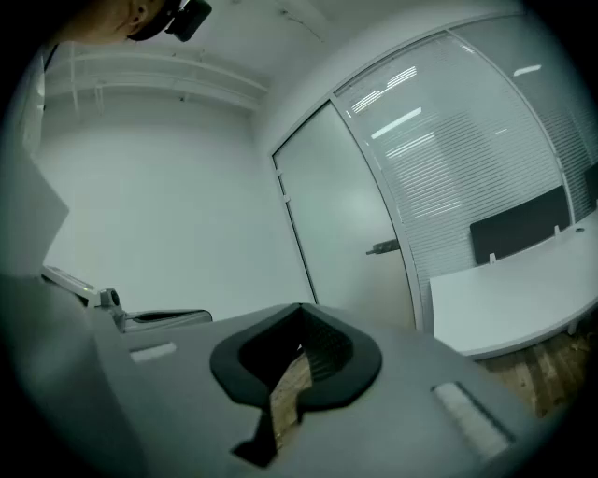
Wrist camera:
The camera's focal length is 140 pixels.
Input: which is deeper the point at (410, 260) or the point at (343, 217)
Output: The point at (343, 217)
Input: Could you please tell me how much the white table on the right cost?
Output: I'm sorry, but the photo can't tell me what the table cost.
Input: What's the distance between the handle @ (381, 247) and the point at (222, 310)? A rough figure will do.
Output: 1311 mm
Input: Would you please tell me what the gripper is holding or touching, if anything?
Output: I can't see the gripper clearly holding or touching anything.
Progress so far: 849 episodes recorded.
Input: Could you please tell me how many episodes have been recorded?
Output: So far, 849 episodes have been recorded.
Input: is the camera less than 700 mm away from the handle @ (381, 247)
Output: No
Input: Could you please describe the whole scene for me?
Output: This is a wide, fisheye view of an indoor room with pale walls, a closed door and glass panels with blinds behind them. A white table with a dark panel stands on the right, above a wood-look floor. In the foreground is a grey surface with a black-rimmed opening.
